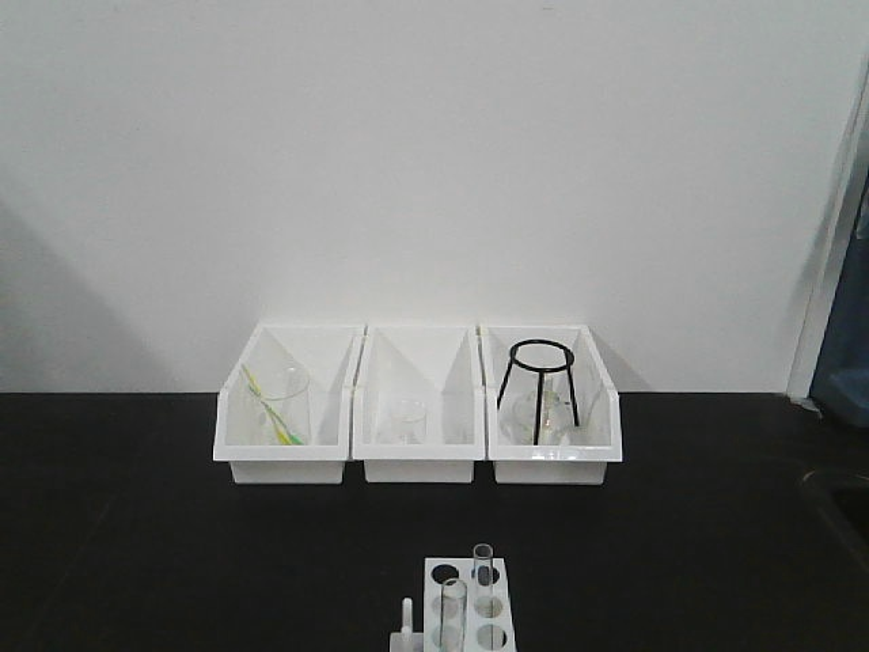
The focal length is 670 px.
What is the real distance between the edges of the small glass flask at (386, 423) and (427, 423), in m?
0.057
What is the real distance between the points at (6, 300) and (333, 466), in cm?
54.4
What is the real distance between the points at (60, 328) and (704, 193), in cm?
91.5
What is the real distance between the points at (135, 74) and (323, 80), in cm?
23.1
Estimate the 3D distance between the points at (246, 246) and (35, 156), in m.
0.283
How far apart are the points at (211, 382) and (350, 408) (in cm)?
31.6
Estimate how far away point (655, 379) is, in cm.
99.9
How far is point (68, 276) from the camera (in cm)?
92.8
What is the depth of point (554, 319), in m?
0.947
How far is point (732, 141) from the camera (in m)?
0.856
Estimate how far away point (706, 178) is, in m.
0.879
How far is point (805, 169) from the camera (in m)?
0.870
